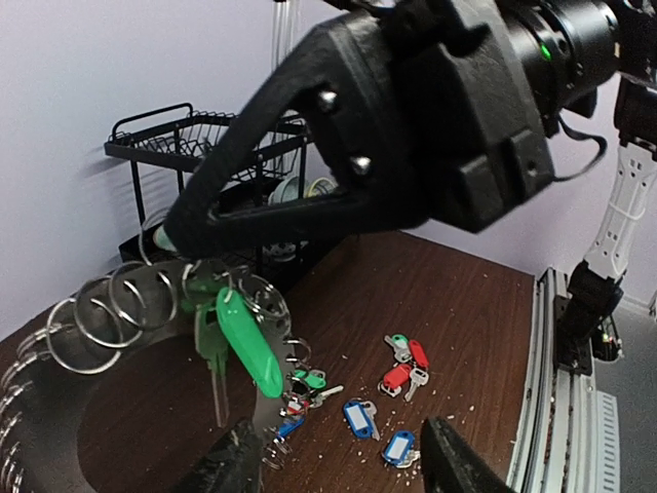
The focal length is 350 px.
Find which of the spot at pixel 474,384 and the green-tagged key at 249,342 lies farther from the camera.
Answer:
the spot at pixel 474,384
What's farther from the viewpoint: the spot at pixel 403,126 or the spot at pixel 613,238?
Answer:
the spot at pixel 613,238
Which is the closer of the two, the spot at pixel 269,50 or the spot at pixel 263,327?
Answer:
the spot at pixel 263,327
What is the distance between the camera and the spot at pixel 387,96?
Answer:
86 mm
distance the green-tagged key at 249,342 and the spot at pixel 373,193
Answer:
67 mm
I want to know how far the spot at pixel 373,193 is from the camera.
Answer:
96 mm
